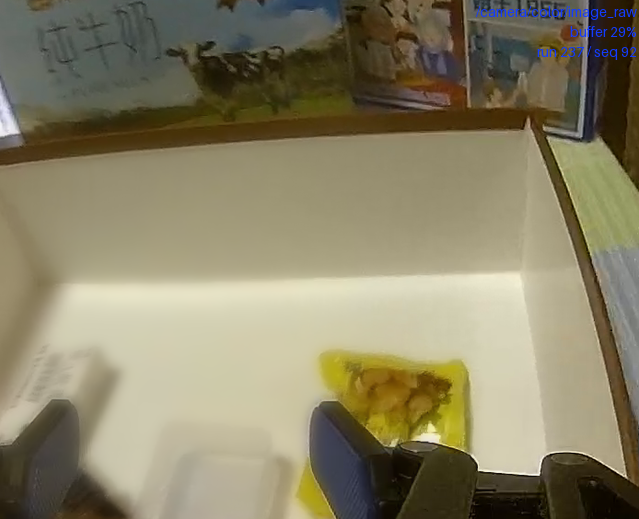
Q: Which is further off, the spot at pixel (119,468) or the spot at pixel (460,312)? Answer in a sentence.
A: It's the spot at pixel (460,312).
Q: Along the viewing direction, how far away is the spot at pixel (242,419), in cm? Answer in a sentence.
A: It's 36.6 cm away.
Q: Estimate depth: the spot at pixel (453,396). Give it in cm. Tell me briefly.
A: Close to 34.5 cm.
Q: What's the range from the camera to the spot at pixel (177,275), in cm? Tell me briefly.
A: Close to 45.2 cm.
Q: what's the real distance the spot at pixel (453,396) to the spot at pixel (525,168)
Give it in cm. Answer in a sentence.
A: I'd say 13.3 cm.
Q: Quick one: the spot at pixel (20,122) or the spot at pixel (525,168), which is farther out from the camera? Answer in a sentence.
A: I think the spot at pixel (20,122).
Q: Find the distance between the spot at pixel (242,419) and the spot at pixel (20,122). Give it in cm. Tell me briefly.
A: Just about 31.4 cm.
